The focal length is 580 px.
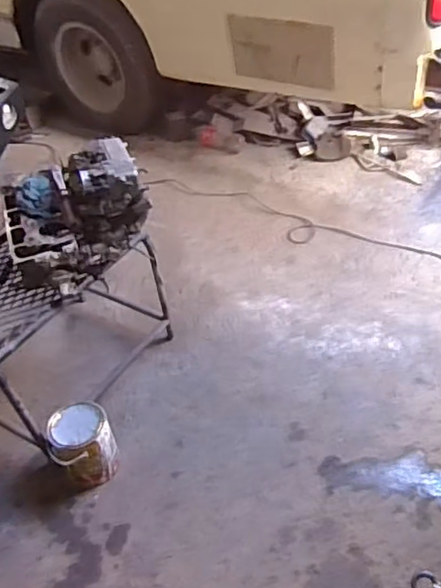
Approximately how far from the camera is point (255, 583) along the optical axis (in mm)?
1447

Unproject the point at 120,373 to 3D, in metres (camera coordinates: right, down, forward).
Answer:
(-0.342, 0.275, 2.017)

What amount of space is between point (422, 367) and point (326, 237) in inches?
32.49

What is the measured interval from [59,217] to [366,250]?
4.240 ft

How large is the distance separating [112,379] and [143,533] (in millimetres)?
559

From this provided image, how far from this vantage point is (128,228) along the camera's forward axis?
175.7cm

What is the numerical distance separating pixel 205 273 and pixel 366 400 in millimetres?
908

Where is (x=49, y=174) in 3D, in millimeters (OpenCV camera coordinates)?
(-503, -347, 1811)

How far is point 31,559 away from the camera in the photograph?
1657 millimetres

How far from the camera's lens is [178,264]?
2.48m

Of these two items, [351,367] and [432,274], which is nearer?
[351,367]

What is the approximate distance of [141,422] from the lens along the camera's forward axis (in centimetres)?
187.0

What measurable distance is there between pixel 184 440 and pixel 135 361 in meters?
0.39

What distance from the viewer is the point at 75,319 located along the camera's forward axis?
2381mm

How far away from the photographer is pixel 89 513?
1701 mm

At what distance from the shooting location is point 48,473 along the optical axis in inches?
66.04

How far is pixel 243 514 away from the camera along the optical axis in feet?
5.16

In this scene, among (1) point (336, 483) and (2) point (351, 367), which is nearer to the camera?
(1) point (336, 483)

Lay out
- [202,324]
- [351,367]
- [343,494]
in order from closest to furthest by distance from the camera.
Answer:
[343,494] → [351,367] → [202,324]

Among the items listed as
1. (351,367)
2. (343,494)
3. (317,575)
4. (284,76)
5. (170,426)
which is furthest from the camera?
(284,76)

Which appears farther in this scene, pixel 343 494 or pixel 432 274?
pixel 432 274

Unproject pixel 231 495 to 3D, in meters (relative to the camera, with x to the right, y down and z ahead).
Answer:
(0.031, 0.575, 1.622)

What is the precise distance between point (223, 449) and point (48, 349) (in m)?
0.84
